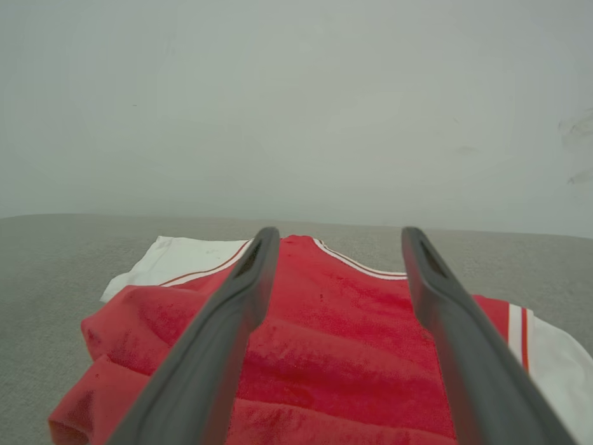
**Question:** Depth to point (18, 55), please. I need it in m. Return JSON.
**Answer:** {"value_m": 0.688}

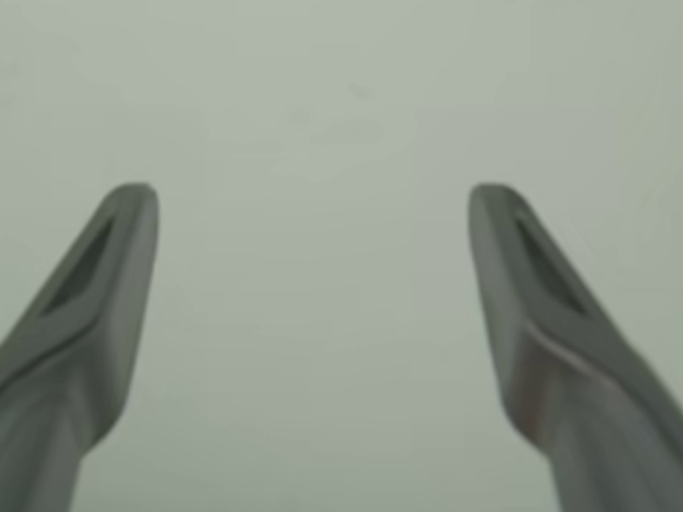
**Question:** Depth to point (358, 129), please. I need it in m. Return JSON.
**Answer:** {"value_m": 0.587}

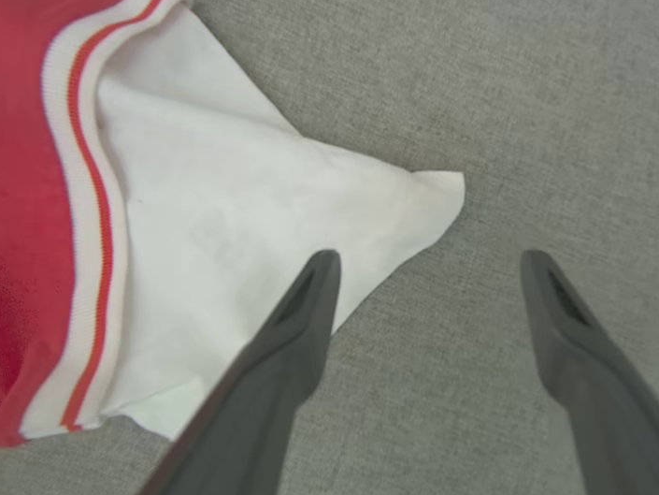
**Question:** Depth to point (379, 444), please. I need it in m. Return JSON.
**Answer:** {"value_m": 0.166}

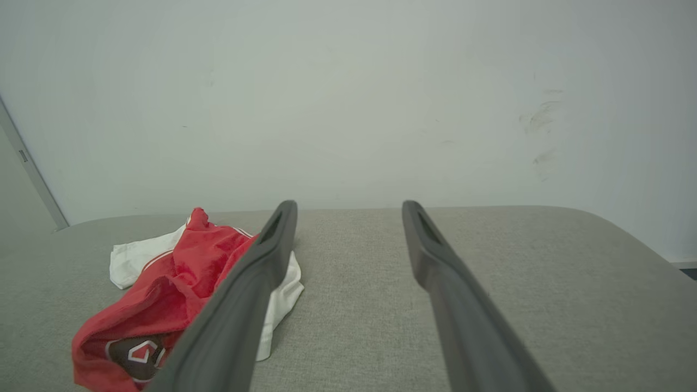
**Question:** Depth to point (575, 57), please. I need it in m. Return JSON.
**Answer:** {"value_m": 0.503}

